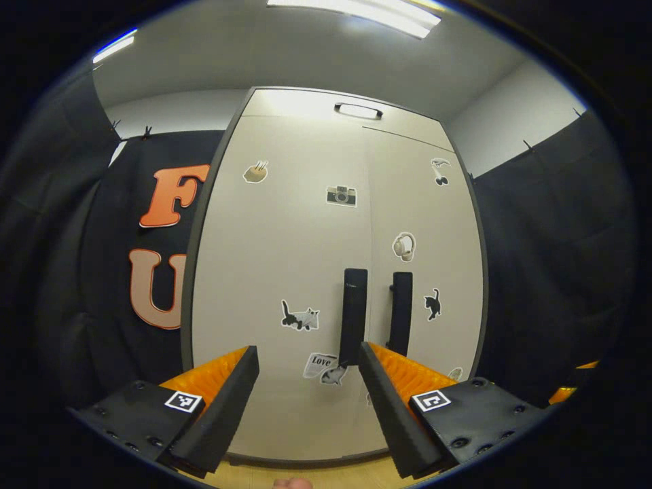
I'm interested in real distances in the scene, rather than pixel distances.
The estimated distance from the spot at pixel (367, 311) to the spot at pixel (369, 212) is 17 cm.
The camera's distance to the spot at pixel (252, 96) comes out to 40 cm.
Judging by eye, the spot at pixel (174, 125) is 92 cm from the camera.
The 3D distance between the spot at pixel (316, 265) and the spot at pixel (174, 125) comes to 143 cm.
